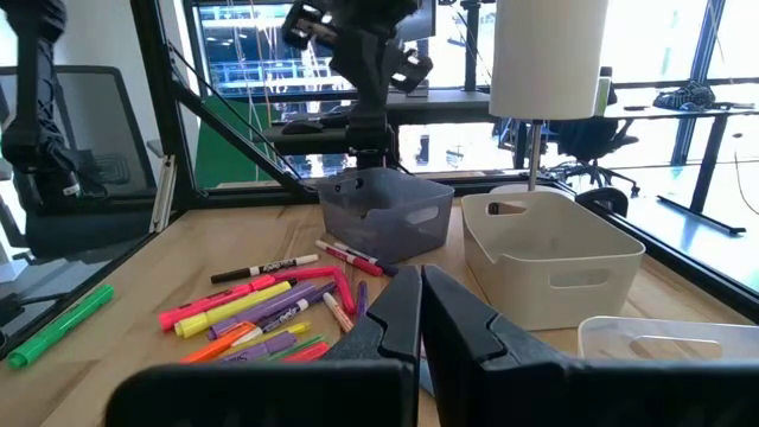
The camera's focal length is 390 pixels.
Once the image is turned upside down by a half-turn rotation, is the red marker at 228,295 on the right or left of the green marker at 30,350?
left

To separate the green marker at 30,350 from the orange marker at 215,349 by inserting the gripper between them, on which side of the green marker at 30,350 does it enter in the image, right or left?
right

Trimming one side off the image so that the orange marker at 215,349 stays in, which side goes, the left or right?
right

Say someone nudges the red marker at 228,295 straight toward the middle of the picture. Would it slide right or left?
right

